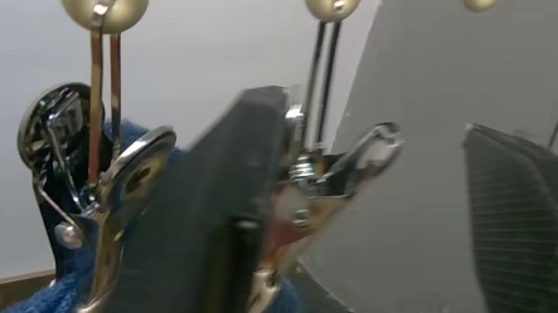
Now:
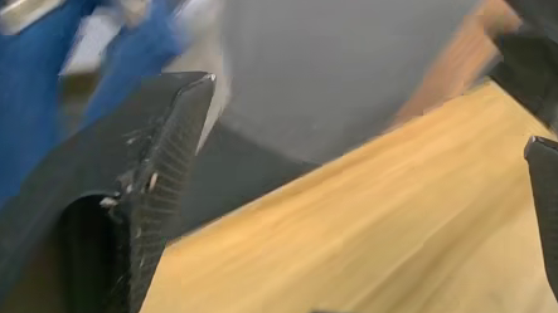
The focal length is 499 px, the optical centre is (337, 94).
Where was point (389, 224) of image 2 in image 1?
out of view
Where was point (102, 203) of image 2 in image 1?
on the gripper
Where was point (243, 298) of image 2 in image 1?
out of view
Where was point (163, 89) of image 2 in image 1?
on the gripper
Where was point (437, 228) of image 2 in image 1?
out of view
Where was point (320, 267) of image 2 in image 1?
out of view
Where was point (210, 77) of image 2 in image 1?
moved
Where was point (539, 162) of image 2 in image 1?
on the gripper
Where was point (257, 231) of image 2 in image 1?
out of view
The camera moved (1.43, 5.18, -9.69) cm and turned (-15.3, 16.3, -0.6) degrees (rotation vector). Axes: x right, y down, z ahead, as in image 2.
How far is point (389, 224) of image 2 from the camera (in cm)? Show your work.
In image 1: out of view, so can't triangulate
Depth ≈ 40.0 cm
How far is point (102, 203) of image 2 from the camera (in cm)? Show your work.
In image 1: it moves with the camera, so can't triangulate
Depth ≈ 6.0 cm
